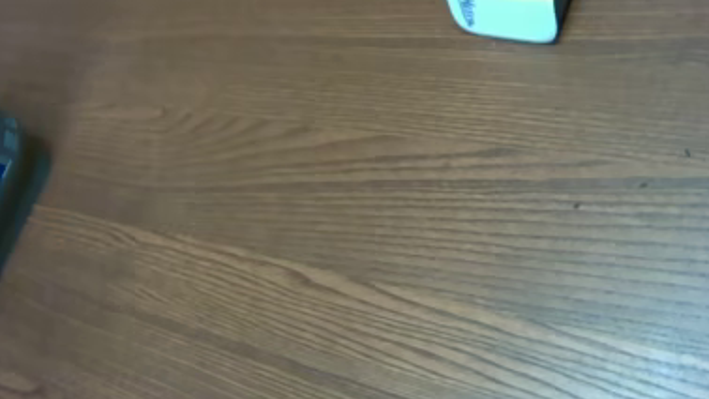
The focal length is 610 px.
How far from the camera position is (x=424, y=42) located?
0.522m

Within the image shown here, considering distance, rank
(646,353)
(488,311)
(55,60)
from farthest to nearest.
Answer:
(55,60), (488,311), (646,353)

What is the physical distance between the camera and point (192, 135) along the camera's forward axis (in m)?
0.614

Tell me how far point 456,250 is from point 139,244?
0.314 metres

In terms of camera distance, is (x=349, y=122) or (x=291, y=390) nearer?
(x=291, y=390)

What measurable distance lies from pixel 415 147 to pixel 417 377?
0.591ft

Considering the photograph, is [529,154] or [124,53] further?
[124,53]

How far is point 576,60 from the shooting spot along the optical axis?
44.7 cm

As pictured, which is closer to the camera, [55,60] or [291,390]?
[291,390]

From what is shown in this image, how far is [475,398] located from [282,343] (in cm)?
16.2

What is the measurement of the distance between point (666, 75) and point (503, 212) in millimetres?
150

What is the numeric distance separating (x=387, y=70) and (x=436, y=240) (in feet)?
0.548

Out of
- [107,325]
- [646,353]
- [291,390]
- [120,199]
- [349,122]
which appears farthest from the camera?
[120,199]

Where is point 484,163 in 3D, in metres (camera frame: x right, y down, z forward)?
(0.099, -0.027, 0.452)

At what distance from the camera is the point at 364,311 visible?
17.91 inches

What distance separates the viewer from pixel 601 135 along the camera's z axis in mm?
416

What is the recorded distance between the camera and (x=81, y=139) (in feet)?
2.272

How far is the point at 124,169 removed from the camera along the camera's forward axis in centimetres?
64.2

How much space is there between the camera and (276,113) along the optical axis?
57.2 cm

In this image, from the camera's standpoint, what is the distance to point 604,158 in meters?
0.409

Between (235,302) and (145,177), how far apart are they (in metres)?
0.185

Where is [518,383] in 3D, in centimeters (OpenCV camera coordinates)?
(10.7, 12.0, 38.3)

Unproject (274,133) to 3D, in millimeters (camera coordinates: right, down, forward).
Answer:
(-70, -59, 565)
